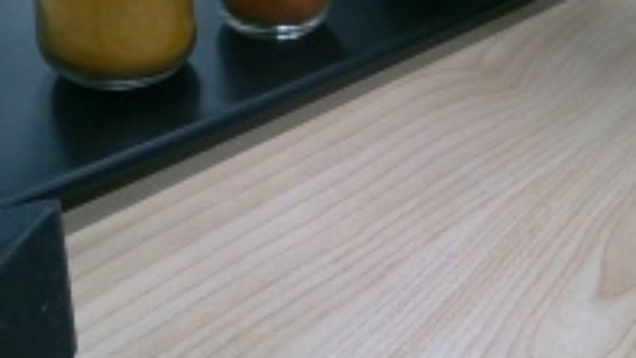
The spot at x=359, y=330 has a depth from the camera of 220 millimetres.
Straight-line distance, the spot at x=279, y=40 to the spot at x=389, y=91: 63 millimetres.
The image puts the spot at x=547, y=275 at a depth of 244 millimetres.
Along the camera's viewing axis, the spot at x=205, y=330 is 218 millimetres out.
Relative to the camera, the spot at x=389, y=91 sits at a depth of 350 millimetres.
